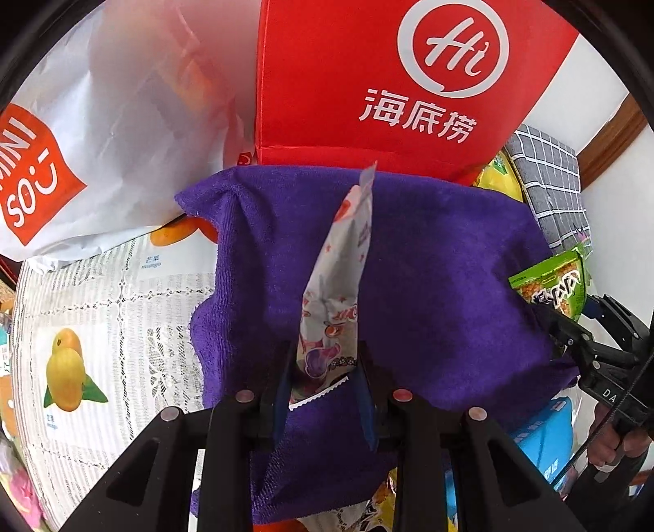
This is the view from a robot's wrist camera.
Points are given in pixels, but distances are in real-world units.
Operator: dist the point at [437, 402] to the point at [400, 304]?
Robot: approx. 3.0 inches
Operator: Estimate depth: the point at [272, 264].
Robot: approx. 6.5 inches
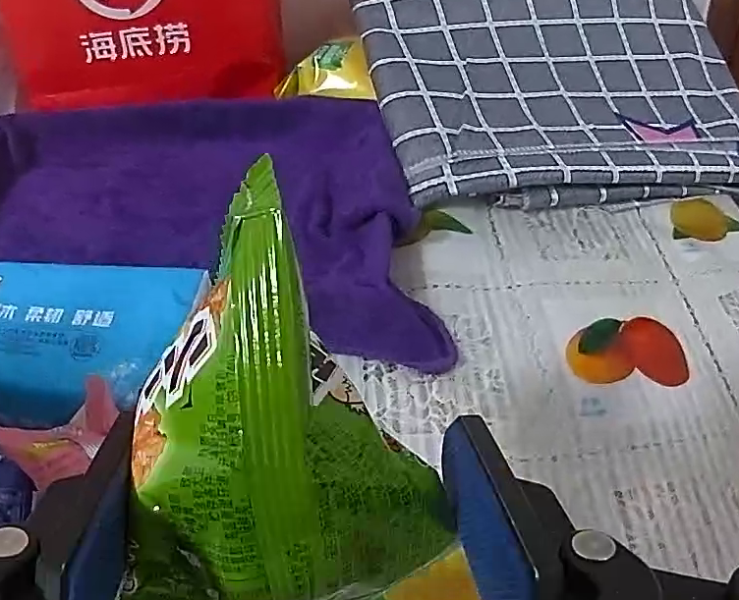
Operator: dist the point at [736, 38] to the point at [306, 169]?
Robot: approx. 19.2 inches
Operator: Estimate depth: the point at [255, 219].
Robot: approx. 3.6 inches
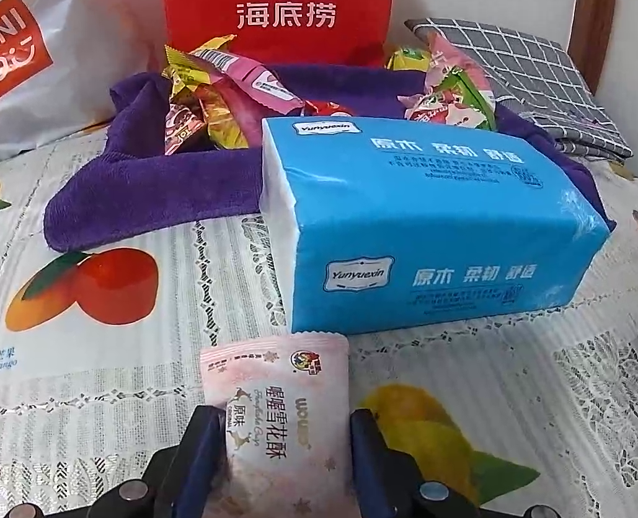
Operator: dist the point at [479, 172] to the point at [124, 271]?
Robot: approx. 6.4 inches
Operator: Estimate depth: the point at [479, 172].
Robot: approx. 5.6 inches
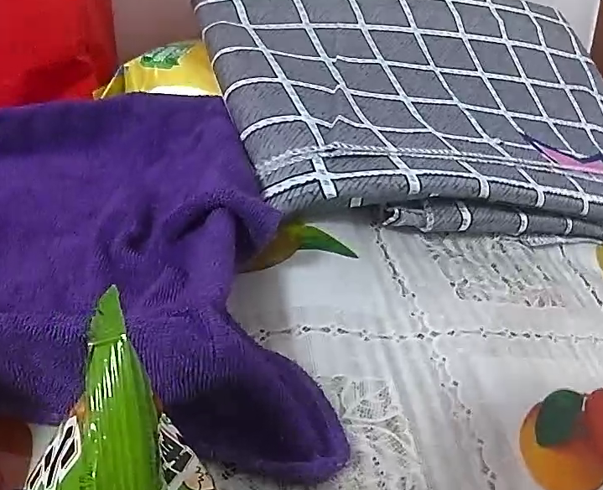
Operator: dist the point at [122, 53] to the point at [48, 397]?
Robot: approx. 13.4 inches
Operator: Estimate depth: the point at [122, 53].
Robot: approx. 15.6 inches
